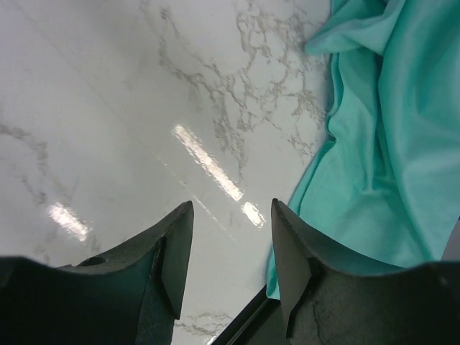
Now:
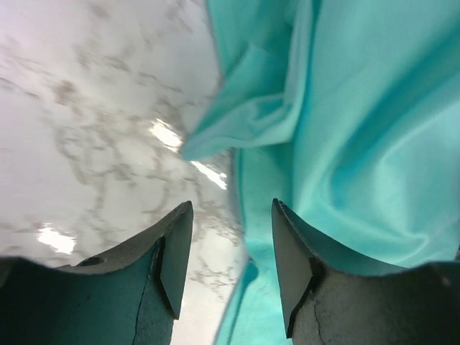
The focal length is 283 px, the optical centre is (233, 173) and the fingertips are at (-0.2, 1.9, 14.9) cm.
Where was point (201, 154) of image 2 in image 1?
[316, 51]
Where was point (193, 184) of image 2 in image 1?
[302, 75]
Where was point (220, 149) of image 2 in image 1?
[327, 51]
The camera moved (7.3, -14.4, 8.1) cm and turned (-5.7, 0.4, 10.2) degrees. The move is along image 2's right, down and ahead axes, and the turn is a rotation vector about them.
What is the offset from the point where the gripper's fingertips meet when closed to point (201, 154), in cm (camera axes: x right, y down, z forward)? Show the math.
In image 1: (316, 51)
Lens distortion: small
Corrected for the turn = (316, 51) rotated by (5.7, -0.4, -10.2) degrees = (292, 3)
Parallax in y = 3 - 154 = -151 px
Pixels from centre = 3 - 173 = -170 px
Depth = (focal length · move down - pixels from centre · move ahead) / parallax = (283 · (-14.4) - (-170) · 8.1) / (-151) = (-4075.2 - (-1377)) / (-151) = -2698.2 / (-151) = 17.9 cm
Right of the camera = (x - centre x) · depth / focal length = (201 - 233) · 17.9 / 283 = -2.0 cm
Down from the camera = (y - centre y) · depth / focal length = (154 - 173) · 17.9 / 283 = -1.2 cm
Offset = (right, down, depth) - fingertips = (-2.0, -1.2, 17.9) - (-0.2, 1.9, 14.9) = (-1.8, -3.1, 3.0) cm
Would closing now pinch that exact spot? no
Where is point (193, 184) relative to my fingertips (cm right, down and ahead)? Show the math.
In image 1: (302, 75)
Lens distortion: small
Corrected for the turn = (302, 75) rotated by (5.7, -0.4, -10.2) degrees = (281, 31)
Parallax in y = 31 - 184 = -153 px
Pixels from centre = 31 - 173 = -142 px
Depth = (focal length · move down - pixels from centre · move ahead) / parallax = (283 · (-14.4) - (-142) · 8.1) / (-153) = (-4075.2 - (-1150.2)) / (-153) = -2925 / (-153) = 19.1 cm
Right of the camera = (x - centre x) · depth / focal length = (193 - 233) · 19.1 / 283 = -2.7 cm
Down from the camera = (y - centre y) · depth / focal length = (184 - 173) · 19.1 / 283 = 0.7 cm
Offset = (right, down, depth) - fingertips = (-2.7, 0.7, 19.1) - (-0.2, 1.9, 14.9) = (-2.5, -1.2, 4.2) cm
Would closing now pinch that exact spot? no
